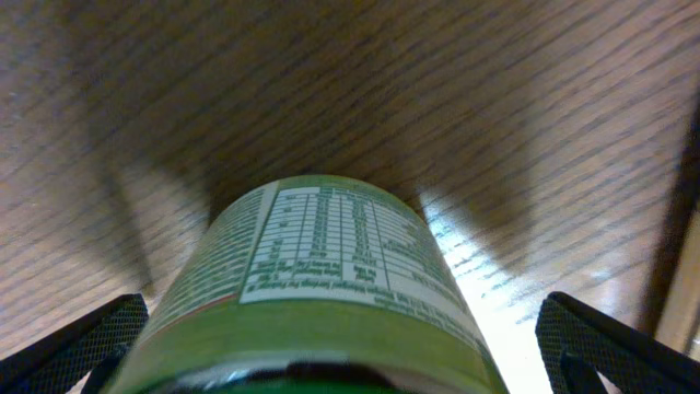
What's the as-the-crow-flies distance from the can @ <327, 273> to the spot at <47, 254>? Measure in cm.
9.3 centimeters
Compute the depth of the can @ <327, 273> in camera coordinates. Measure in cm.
5.6 centimeters
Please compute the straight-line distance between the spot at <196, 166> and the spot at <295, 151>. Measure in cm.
2.6 centimeters
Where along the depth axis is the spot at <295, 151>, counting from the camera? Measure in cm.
9.0 centimeters
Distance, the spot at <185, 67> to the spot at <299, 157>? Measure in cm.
3.3 centimeters
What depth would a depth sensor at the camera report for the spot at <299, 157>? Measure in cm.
9.0 centimeters
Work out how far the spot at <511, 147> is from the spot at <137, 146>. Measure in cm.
9.5 centimeters
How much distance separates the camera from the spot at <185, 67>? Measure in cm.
8.1 centimeters
